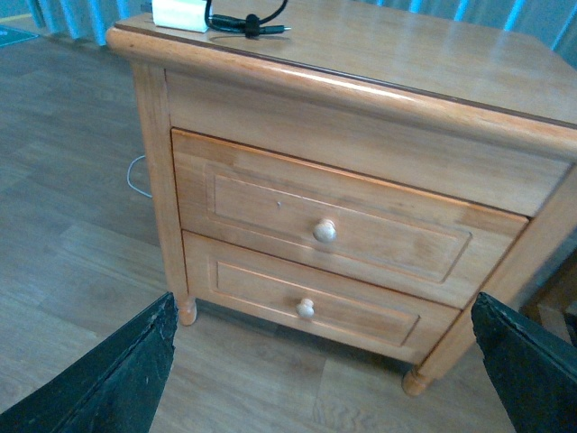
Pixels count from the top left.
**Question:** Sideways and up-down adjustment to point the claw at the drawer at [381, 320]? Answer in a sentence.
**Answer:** The lateral and vertical move bringing the gripper in line with the drawer at [381, 320] is 117 mm right and 291 mm down.

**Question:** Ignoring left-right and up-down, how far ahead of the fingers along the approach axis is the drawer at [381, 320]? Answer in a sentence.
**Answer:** Along the gripper's pointing direction, the drawer at [381, 320] lies ahead of the fingertips by 278 mm.

